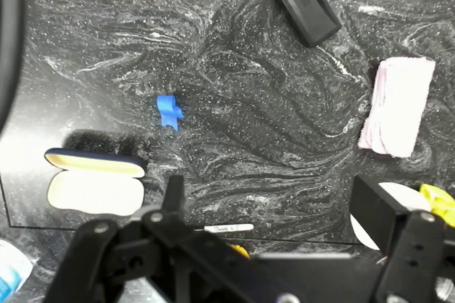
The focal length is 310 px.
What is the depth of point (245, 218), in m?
0.552
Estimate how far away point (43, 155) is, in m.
0.514
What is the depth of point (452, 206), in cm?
50.6
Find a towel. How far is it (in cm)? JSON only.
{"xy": [398, 105], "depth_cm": 44.8}
